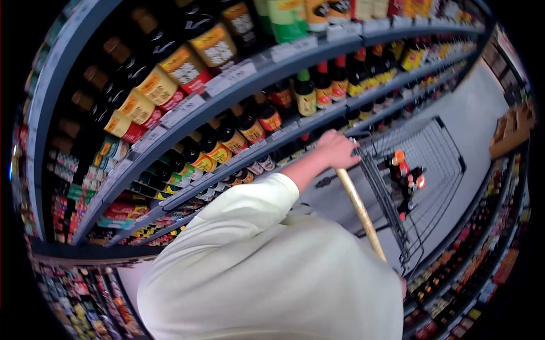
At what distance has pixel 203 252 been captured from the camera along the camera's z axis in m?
0.154

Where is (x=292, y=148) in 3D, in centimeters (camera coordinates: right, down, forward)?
(7.0, -8.6, 79.4)

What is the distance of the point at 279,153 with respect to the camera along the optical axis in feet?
2.612

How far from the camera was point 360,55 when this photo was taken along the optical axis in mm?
423

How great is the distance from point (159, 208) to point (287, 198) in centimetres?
67.0

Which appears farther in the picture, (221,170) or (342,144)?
(221,170)

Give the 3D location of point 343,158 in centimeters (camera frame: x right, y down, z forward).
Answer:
(16.2, -2.0, 40.0)

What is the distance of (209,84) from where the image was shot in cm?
28.2

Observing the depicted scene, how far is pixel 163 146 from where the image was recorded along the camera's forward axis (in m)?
0.345

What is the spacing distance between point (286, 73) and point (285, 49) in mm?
66

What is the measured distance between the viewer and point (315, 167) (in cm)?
38.2

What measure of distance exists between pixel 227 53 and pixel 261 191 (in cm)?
26.0

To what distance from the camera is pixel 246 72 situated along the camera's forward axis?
29.6cm

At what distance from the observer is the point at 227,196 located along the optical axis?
0.952 ft

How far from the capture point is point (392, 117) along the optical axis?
1085mm

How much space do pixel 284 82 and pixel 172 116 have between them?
36.2 centimetres

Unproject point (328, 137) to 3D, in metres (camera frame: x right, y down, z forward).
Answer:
(0.129, -0.073, 0.416)

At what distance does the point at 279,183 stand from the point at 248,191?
63mm

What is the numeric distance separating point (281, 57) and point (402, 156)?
846mm
